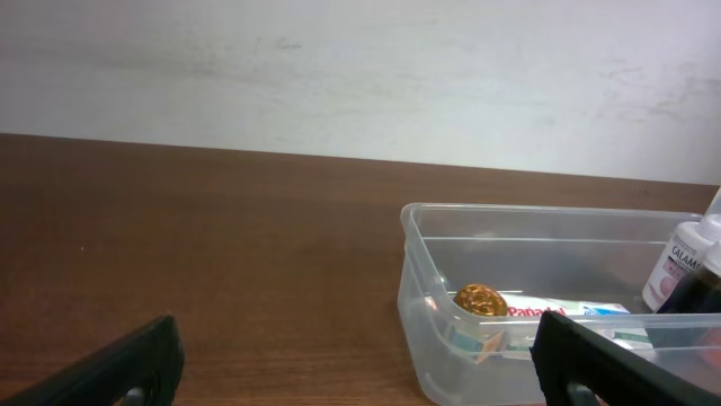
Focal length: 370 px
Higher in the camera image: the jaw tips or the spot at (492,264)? the spot at (492,264)
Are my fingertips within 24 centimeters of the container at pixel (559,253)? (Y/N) N
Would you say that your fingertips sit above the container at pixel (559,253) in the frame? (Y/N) N
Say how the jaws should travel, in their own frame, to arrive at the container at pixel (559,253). right by 19.7 centimeters, then down by 13.2 centimeters, then forward by 23.4 centimeters
